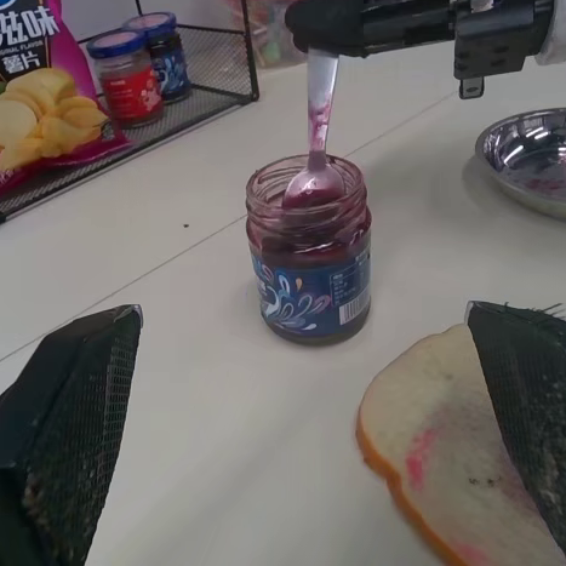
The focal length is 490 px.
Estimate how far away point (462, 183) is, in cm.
34.8
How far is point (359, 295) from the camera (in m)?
0.235
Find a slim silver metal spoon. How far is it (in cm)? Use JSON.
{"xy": [315, 124], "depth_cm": 22.0}
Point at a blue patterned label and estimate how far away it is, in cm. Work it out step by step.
Position in the image: (303, 295)
Endpoints: (261, 299), (368, 288)
Size in pixels = sqrt((368 - 261)^2 + (299 - 288)^2) = 108 px
True size ≈ 5.3 cm
Depth = focal length * true size / size in pixels = 490 * 5.3 / 108 = 24.0 cm
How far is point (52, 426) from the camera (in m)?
0.062
